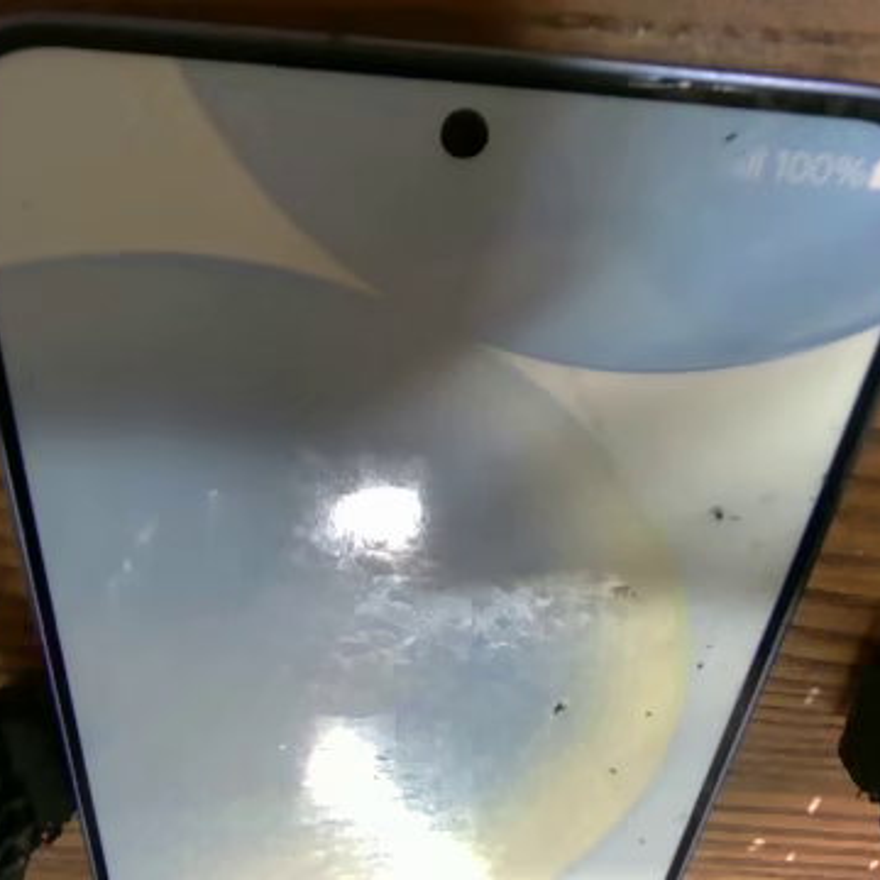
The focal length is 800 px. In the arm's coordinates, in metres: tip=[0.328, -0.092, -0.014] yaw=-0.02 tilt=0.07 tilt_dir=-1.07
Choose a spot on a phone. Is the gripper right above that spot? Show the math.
Phone: pixel (441, 314)
Where the gripper would land: (427, 721)
Gap right in the picture ≈ 0.001 m
Gap up in the picture ≈ 0.053 m
Picture right, in the arm's axes = (cos(yaw), sin(yaw)) = (cos(-0.02), sin(-0.02)) = (1.000, -0.020)
Picture up, in the arm's axes = (-sin(yaw), cos(yaw)) = (0.020, 1.000)
Move = gap right × picture right + gap up × picture up = 0.001 × (1.000, -0.020) + 0.053 × (0.020, 1.000) = (0.002, 0.053) m
Target = tip + move = (0.328, -0.092) + (0.002, 0.053) = (0.330, -0.039) m
Length of the move = √(0.002² + 0.053²) = 0.053 m
Lined up (within 0.02 m)? 0.053 ≥ 0.02, so no
